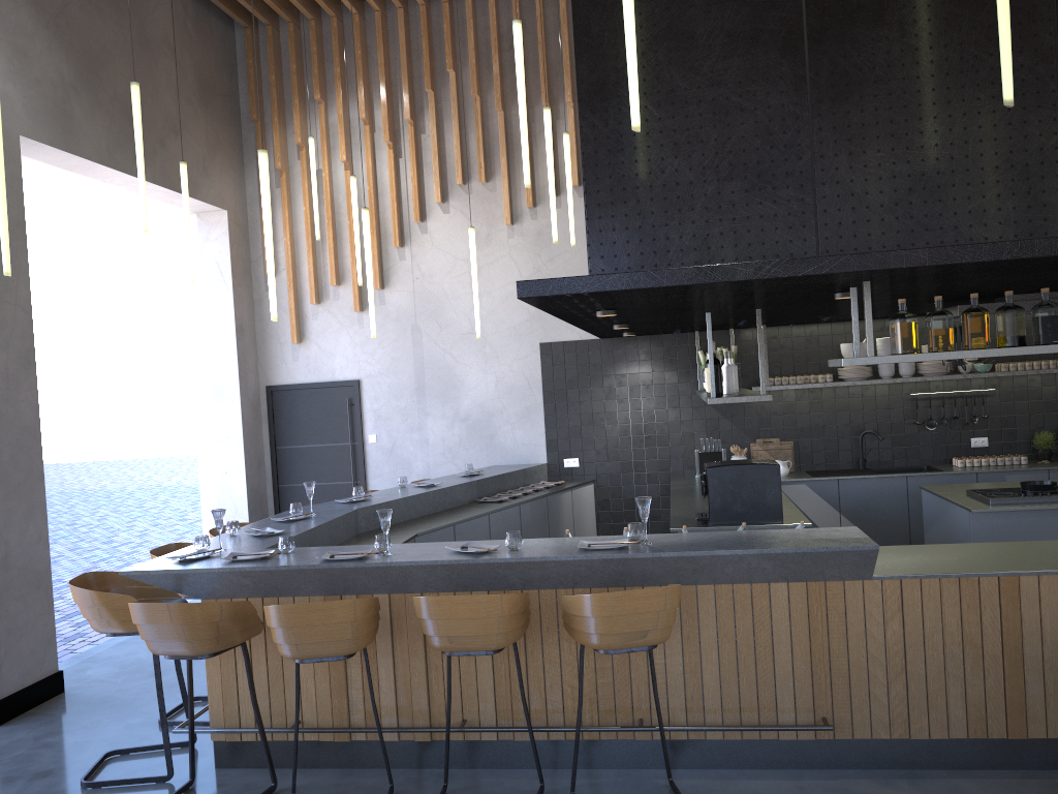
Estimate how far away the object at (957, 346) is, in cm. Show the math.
Edges: (957, 322), (959, 364)
True size ≈ 29.8 cm
Apparent size = sqrt((959 - 957)^2 + (364 - 322)^2) = 42 px
Focal length ≈ 920 px
Depth = focal length * true size / apparent size = 920 * 29.8 / 42 = 652.8 cm
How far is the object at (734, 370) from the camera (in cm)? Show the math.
Edges: (736, 348), (731, 394)
True size ≈ 33.8 cm
Apparent size = sqrt((736 - 731)^2 + (394 - 348)^2) = 46 px
Depth = focal length * true size / apparent size = 920 * 33.8 / 46 = 676.0 cm
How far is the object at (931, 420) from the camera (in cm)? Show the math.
Edges: (931, 397), (931, 431)
True size ≈ 32.0 cm
Apparent size = 431 - 397 = 34 px
Depth = focal length * true size / apparent size = 920 * 32.0 / 34 = 865.9 cm
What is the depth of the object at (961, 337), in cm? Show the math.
Edges: (960, 325), (963, 372)
True size ≈ 32.8 cm
Apparent size = sqrt((963 - 960)^2 + (372 - 325)^2) = 47 px
Depth = focal length * true size / apparent size = 920 * 32.8 / 47 = 642.0 cm
